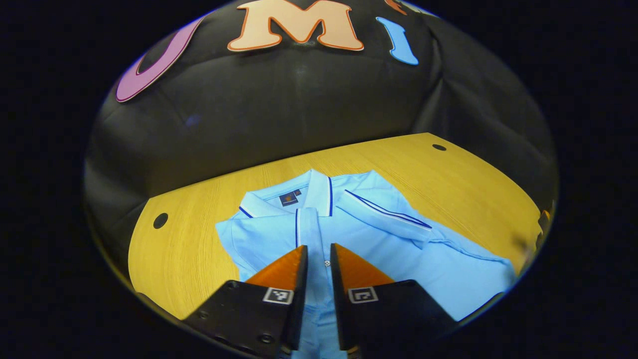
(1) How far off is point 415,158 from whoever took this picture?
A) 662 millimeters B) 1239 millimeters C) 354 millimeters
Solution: C)
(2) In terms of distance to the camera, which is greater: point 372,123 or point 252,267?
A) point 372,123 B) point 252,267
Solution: A)
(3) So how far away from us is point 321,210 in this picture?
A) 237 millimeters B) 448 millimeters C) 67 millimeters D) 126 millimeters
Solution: A)
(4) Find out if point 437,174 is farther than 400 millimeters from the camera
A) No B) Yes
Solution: A)
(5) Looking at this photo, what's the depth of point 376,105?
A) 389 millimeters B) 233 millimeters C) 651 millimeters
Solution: A)
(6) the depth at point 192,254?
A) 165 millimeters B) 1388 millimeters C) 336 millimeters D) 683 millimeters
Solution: A)
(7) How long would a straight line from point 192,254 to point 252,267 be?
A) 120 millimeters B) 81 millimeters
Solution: A)
